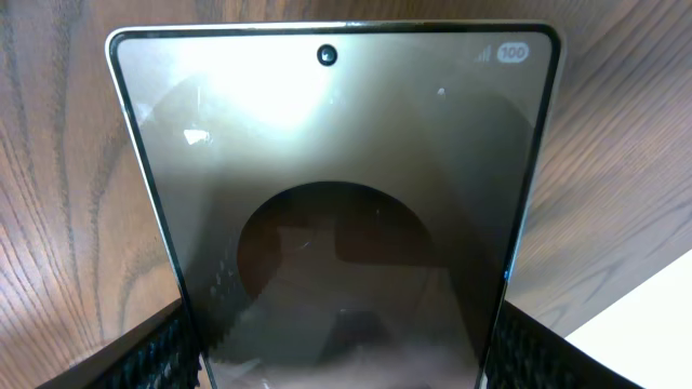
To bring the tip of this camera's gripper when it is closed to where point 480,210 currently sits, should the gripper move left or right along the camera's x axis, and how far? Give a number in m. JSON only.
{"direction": "right", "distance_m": 0.030}

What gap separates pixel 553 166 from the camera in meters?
0.26

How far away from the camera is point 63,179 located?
18.6 centimetres

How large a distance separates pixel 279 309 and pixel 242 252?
0.061 ft

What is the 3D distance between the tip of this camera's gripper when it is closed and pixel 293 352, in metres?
0.02

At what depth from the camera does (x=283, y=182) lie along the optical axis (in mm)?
74

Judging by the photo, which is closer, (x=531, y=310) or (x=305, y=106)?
(x=305, y=106)

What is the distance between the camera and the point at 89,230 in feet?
0.70

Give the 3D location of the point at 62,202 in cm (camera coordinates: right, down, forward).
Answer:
(-16.2, 0.4, 19.6)

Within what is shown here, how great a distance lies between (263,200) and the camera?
76 mm

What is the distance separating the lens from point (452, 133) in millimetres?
69

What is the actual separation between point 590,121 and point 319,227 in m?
0.23

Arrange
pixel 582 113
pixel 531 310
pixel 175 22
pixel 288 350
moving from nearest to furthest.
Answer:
pixel 288 350 → pixel 175 22 → pixel 582 113 → pixel 531 310

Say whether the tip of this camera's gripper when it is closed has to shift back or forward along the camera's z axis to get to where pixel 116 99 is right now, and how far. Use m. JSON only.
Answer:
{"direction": "forward", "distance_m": 0.068}

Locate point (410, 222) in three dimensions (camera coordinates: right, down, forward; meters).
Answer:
(0.014, 0.006, 0.078)

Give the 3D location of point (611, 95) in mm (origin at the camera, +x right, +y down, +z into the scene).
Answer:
(167, -63, 221)

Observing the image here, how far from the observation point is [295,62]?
0.209 ft

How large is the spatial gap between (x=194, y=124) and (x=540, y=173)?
258 mm

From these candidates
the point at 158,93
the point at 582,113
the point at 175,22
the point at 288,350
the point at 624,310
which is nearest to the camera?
the point at 158,93

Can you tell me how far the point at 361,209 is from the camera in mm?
77

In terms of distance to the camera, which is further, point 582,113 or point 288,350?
point 582,113

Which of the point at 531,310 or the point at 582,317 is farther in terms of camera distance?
the point at 582,317

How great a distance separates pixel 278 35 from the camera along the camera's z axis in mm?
62

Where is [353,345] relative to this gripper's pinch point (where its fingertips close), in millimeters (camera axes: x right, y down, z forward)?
(2, 7, -1)

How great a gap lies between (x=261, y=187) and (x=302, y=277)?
2.5cm

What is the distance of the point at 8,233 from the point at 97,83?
123mm

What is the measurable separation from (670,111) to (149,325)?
0.33 metres
